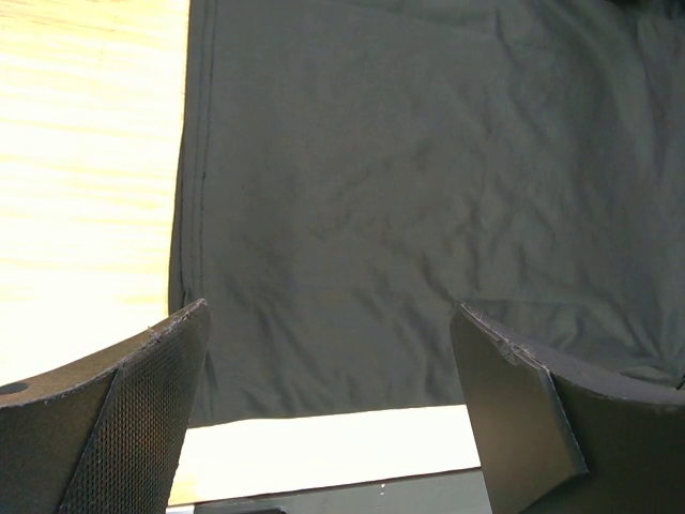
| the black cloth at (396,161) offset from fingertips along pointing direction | 22 cm. |
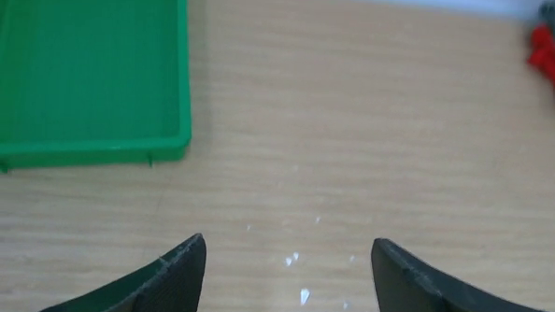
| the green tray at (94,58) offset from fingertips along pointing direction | 35 cm. |
